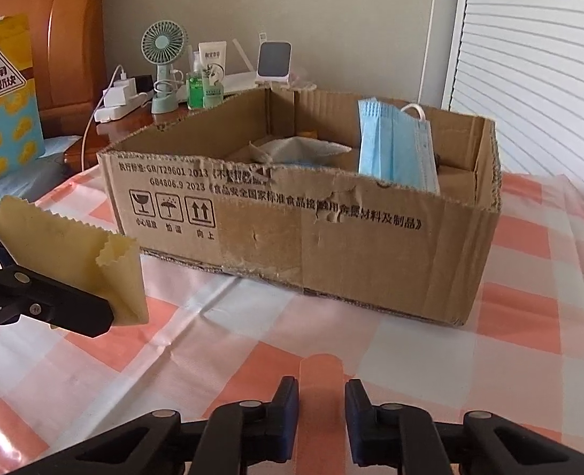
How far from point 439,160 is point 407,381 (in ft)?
0.94

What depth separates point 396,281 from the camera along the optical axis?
0.683 feet

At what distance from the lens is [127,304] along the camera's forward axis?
0.535 feet

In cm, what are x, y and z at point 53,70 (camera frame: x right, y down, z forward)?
(-56.6, -41.4, 76.4)

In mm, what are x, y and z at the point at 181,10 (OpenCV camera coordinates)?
(-294, -596, 888)

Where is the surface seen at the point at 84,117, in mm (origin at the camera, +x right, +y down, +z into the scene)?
(-482, -292, 810)

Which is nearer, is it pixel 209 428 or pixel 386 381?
pixel 209 428

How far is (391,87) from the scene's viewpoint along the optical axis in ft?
3.25

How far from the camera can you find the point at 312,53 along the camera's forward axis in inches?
37.58

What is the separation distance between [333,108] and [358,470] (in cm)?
37.2

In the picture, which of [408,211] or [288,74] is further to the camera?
[288,74]

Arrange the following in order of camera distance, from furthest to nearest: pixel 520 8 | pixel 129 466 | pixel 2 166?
1. pixel 2 166
2. pixel 520 8
3. pixel 129 466

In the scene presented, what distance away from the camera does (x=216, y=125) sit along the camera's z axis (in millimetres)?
376

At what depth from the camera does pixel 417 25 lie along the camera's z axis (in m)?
0.89

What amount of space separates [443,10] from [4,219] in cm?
103.7

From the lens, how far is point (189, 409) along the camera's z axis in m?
0.17

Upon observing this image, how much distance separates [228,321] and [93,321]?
88 millimetres

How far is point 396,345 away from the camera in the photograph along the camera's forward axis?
20.6 centimetres

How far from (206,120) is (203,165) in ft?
0.52

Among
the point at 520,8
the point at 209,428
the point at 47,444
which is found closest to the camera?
the point at 209,428

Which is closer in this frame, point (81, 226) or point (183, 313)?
point (81, 226)

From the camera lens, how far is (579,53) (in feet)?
1.29

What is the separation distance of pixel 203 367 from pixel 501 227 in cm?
27.0
